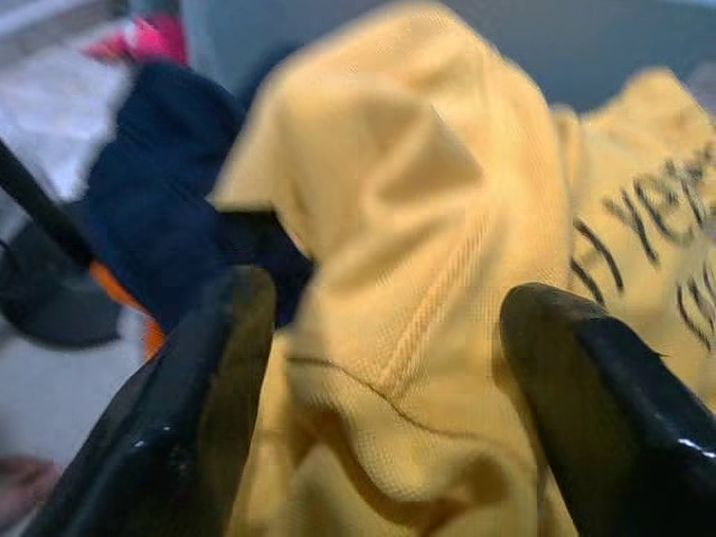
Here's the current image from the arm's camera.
Compare pixel (680, 423) with pixel (238, 187): which one is closer to the camera? Answer in a sentence.
The closer one is pixel (680, 423).
Tell me how far into the scene pixel (253, 158) sits, measured from the camera. Tell me briefly.
Depth: 13.5 cm.
distance from camera to pixel (238, 210)? Tell me briefly.
Depth: 14.9 cm.
Please identify which of pixel (388, 459) and pixel (396, 279) is nearest the camera. Answer in a sentence.
Pixel (388, 459) is closer.
How far off is pixel (413, 508) from whoever took this picture? Tell me briefly.
Estimated at 8.4 cm.
So how far is pixel (238, 187) from pixel (238, 210)? Tell me briefly.
Straight line: 1.3 cm.
